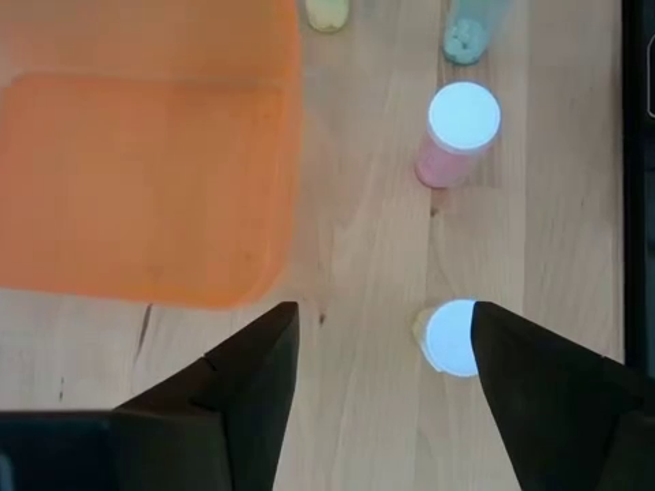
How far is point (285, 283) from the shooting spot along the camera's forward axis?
222 millimetres

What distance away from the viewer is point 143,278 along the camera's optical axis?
0.745 ft

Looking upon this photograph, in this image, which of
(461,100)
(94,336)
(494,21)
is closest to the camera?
(461,100)

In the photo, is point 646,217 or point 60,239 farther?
point 60,239

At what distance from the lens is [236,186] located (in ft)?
0.76

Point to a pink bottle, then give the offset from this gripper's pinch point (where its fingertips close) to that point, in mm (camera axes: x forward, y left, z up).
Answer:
(461, 130), offset (54, -36, 63)

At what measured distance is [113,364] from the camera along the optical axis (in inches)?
8.75

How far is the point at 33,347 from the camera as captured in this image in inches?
8.91

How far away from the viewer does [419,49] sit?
23.5 cm

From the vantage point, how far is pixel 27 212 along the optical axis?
23.7 cm

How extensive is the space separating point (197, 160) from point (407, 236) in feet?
0.38

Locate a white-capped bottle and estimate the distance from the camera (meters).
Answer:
[450, 336], 0.151 meters

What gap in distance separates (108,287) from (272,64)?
14.0cm

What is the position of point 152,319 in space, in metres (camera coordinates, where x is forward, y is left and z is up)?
(0.224, 0.088, -0.038)

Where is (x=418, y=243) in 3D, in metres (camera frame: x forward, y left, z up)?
(0.220, -0.045, 0.001)

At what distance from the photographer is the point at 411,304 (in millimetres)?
216

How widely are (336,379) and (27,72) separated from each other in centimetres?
23.6

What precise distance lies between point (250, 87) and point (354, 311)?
13.0 centimetres

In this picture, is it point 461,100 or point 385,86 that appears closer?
point 461,100
